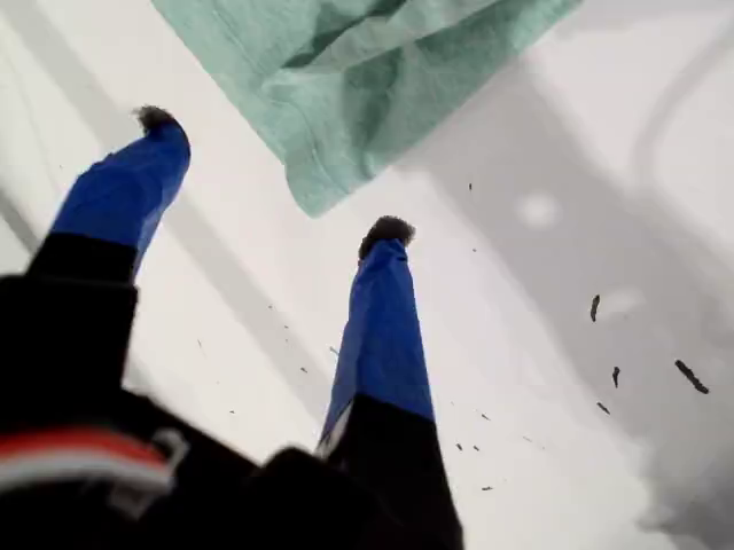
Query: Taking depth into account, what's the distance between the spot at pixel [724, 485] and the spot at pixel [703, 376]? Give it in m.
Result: 0.049 m
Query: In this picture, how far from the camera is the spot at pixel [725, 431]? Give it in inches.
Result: 8.0 in
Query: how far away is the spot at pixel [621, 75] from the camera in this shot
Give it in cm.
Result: 16.5 cm
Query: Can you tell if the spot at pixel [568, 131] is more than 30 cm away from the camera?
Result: no
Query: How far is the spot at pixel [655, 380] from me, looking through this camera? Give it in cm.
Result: 20.8 cm
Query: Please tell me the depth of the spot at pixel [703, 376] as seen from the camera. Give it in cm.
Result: 19.8 cm
